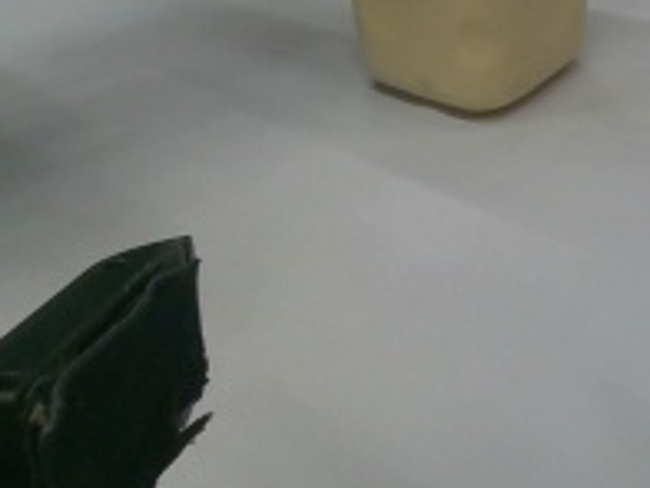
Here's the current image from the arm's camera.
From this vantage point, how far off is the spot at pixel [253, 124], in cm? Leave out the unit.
32.9

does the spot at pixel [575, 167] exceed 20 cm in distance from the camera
Yep.

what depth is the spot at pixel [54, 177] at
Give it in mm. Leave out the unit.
321

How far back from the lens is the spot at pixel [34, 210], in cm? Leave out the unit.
30.1

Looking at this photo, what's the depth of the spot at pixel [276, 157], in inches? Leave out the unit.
11.9

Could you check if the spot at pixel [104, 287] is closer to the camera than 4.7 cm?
Nope.

